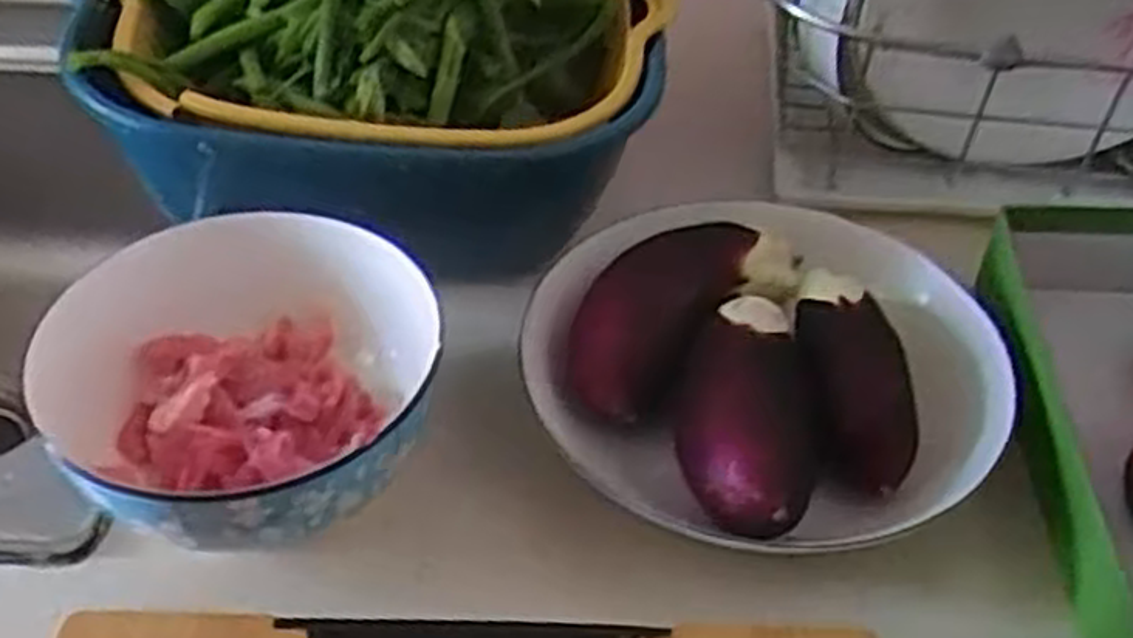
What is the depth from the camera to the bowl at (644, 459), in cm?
44.9
